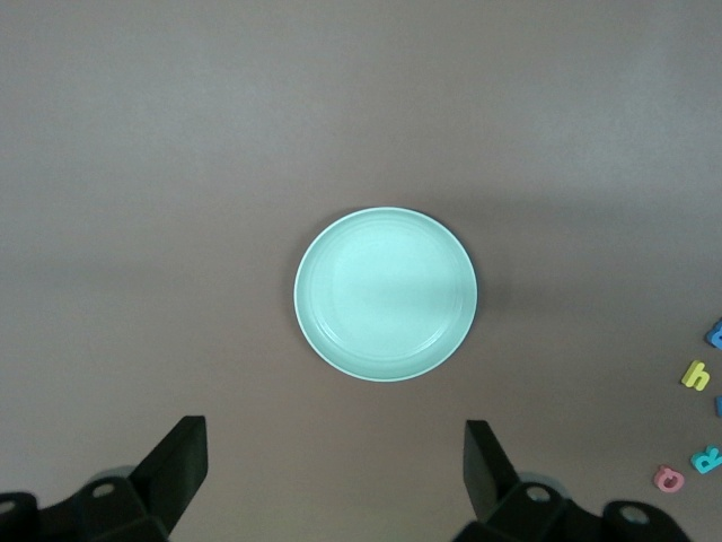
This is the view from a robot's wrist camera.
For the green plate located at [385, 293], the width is 0.199 metres.
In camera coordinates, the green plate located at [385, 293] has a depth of 0.502 metres.
